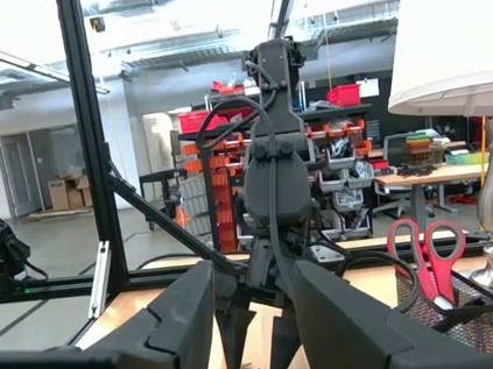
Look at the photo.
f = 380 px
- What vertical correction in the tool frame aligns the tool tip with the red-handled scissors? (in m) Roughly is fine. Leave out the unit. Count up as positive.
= -0.14
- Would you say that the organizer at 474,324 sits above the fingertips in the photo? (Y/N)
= N
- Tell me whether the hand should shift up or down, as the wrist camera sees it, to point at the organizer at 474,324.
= down
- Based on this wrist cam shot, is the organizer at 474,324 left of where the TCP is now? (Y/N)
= N
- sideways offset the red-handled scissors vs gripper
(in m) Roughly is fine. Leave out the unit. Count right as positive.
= 0.21
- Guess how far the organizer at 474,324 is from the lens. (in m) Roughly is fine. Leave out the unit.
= 0.31
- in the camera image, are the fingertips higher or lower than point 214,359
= higher
